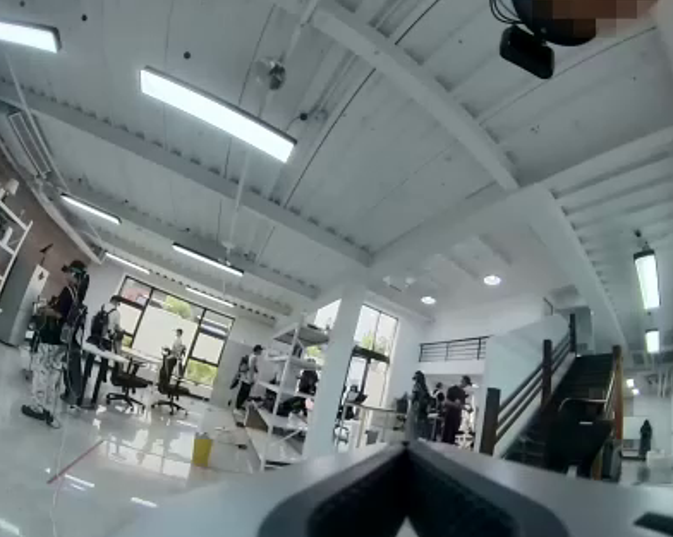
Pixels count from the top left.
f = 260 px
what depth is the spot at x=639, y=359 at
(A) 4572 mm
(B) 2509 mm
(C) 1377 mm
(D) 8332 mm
(B)
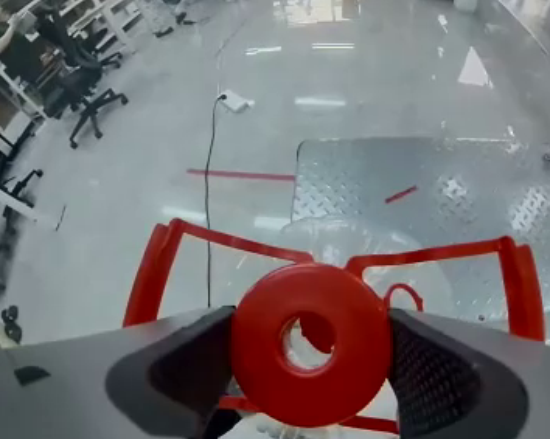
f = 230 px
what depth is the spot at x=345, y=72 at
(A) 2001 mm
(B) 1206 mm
(B)
